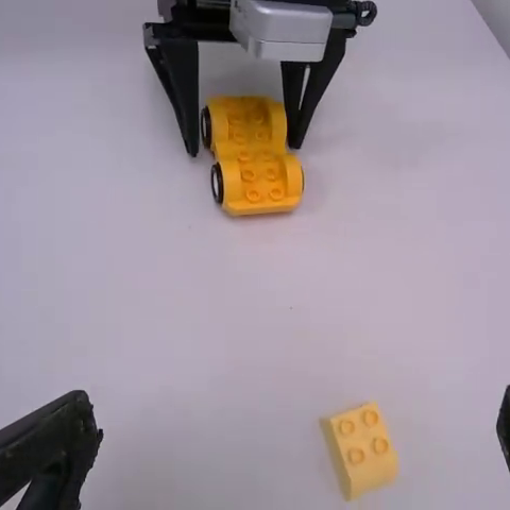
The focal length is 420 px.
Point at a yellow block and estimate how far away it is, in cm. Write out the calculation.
Position in the image: (355, 435)
Edge pixels: (333, 460), (389, 441)
Size in pixels = sqrt((389 - 333)^2 + (460 - 441)^2) = 59 px
Actual size: about 3.4 cm
Depth = focal length * actual size / size in pixels = 420 * 3.4 / 59 = 24.2 cm
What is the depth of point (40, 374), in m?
0.22
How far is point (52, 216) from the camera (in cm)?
25.8
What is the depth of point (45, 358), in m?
0.23
